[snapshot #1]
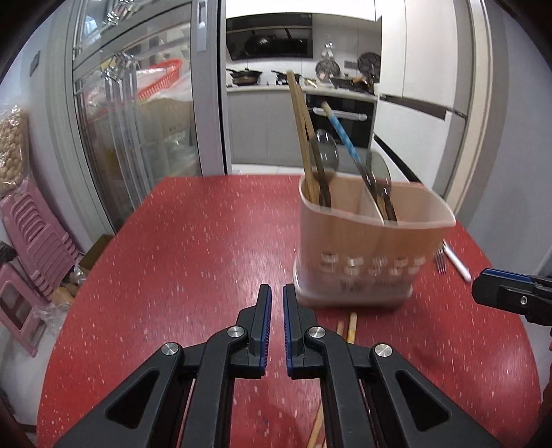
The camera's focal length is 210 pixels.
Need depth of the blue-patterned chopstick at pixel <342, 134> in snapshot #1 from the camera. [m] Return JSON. {"estimate_m": 0.20}
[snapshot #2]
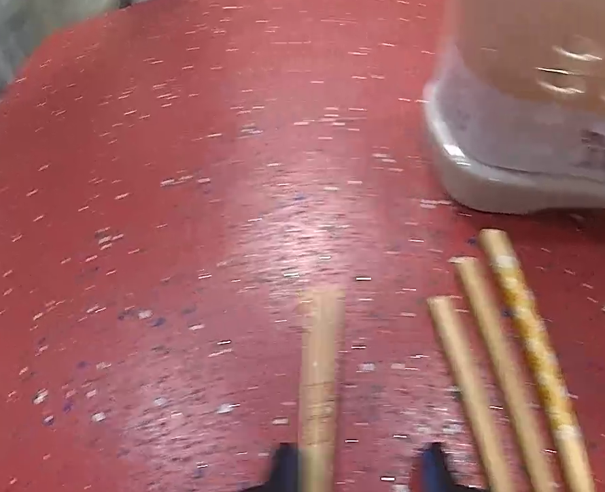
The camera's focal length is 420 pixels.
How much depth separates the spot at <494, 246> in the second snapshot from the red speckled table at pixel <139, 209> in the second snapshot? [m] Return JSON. {"estimate_m": 0.04}
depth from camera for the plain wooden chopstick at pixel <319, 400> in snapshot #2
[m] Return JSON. {"estimate_m": 0.13}
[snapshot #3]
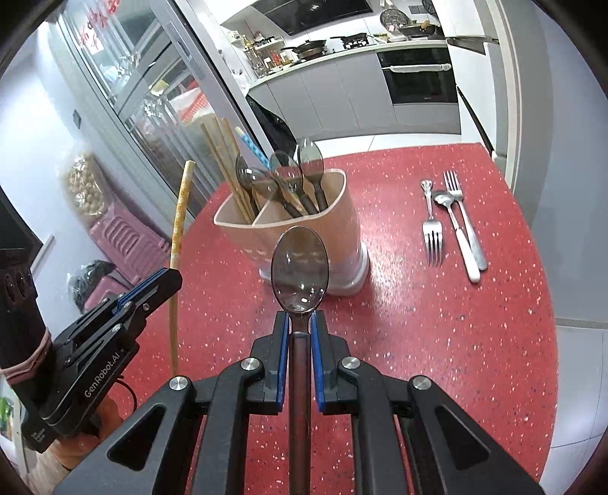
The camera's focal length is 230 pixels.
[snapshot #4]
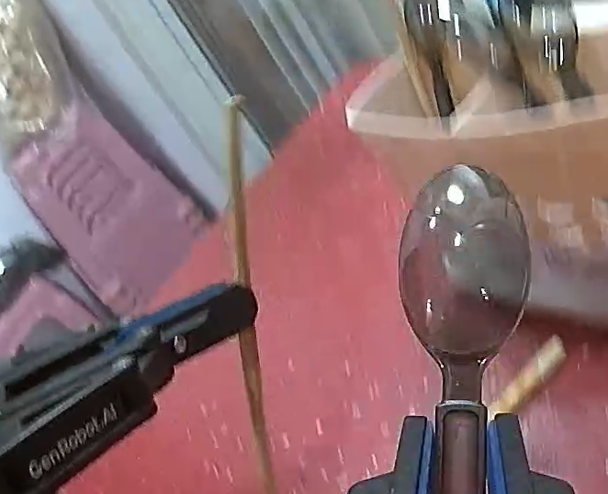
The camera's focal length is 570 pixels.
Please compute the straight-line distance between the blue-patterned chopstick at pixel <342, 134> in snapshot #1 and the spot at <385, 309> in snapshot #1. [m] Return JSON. {"estimate_m": 0.21}
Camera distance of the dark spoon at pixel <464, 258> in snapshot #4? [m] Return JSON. {"estimate_m": 0.13}
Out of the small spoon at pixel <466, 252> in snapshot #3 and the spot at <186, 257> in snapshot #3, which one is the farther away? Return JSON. {"estimate": "spot at <186, 257> in snapshot #3"}
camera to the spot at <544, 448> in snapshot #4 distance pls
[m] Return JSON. {"estimate_m": 0.23}
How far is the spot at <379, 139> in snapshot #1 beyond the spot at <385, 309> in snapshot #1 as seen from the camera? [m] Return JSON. {"estimate_m": 0.85}
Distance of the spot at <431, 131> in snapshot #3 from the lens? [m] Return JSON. {"estimate_m": 1.42}
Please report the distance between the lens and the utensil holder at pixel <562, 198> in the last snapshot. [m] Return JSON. {"estimate_m": 0.22}
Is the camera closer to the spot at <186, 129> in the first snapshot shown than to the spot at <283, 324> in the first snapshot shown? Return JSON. {"estimate": false}
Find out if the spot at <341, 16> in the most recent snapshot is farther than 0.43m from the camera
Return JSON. {"estimate": true}
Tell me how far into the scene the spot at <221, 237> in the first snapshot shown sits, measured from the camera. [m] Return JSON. {"estimate_m": 0.34}
